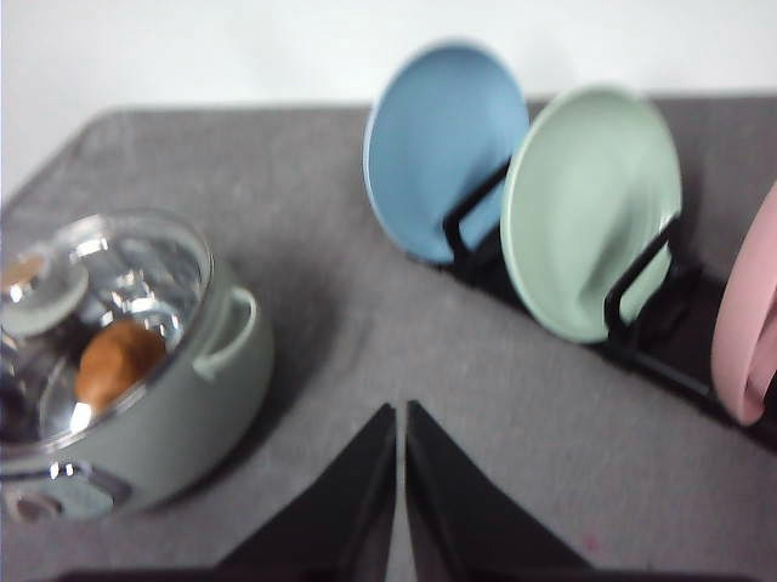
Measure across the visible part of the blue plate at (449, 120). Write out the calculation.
True size ≈ 18.5 cm
Edges: (386, 229), (488, 54)
Size in pixels = √((488 − 386)² + (229 − 54)²) = 203 px
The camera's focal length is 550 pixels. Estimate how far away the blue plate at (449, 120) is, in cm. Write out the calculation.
Depth = focal length × true size ÷ size in pixels = 550 × 18.5 ÷ 203 = 50.1 cm
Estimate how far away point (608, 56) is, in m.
0.652
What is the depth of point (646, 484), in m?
0.392
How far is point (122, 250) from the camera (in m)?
0.519
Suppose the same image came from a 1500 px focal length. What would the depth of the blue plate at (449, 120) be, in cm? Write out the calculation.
Depth = focal length × true size ÷ size in pixels = 1500 × 18.5 ÷ 203 = 136.7 cm
